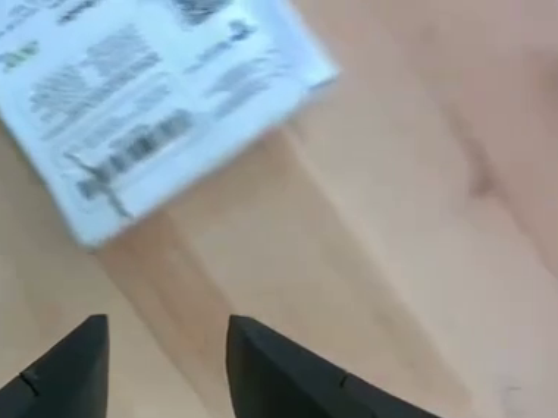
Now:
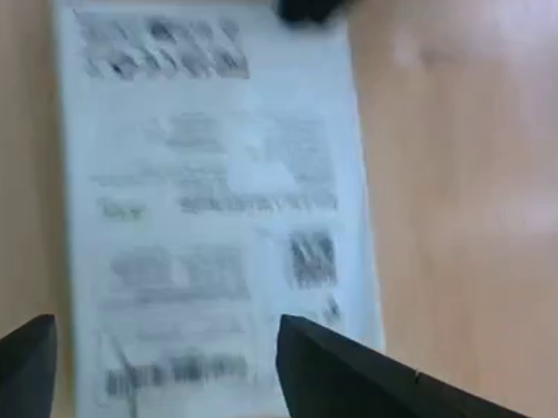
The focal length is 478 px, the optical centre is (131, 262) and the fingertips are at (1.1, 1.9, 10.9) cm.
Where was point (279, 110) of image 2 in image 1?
out of view
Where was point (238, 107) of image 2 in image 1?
out of view
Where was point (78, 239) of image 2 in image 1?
out of view
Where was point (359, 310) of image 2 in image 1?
[266, 14]
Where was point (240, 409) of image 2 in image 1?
[206, 154]
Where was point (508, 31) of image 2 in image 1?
out of view
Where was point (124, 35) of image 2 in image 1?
out of view
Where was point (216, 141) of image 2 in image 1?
out of view
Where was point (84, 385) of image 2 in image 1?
[65, 203]
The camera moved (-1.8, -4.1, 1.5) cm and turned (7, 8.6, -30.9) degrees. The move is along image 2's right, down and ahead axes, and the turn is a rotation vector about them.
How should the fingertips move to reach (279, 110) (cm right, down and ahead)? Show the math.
Same point in image 1: out of view, so can't triangulate
Depth ≈ 12.5 cm
Right of the camera = (x - centre x) · depth / focal length = (279 - 131) · 12.5 / 478 = 3.9 cm
Down from the camera = (y - centre y) · depth / focal length = (110 - 262) · 12.5 / 478 = -4.0 cm
From the fingertips = (right, down, depth) - fingertips = (3.9, -4.0, 12.5) - (1.1, 1.9, 10.9) = (2.8, -5.9, 1.6) cm
Between the fingers? no
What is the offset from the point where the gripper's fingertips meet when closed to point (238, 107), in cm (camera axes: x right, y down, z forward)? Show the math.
Same point in image 1: out of view, so can't triangulate
Depth ≈ 12.3 cm
Right of the camera = (x - centre x) · depth / focal length = (238 - 131) · 12.3 / 478 = 2.8 cm
Down from the camera = (y - centre y) · depth / focal length = (107 - 262) · 12.3 / 478 = -4.0 cm
From the fingertips = (right, down, depth) - fingertips = (2.8, -4.0, 12.3) - (1.1, 1.9, 10.9) = (1.7, -5.9, 1.4) cm
Between the fingers? no
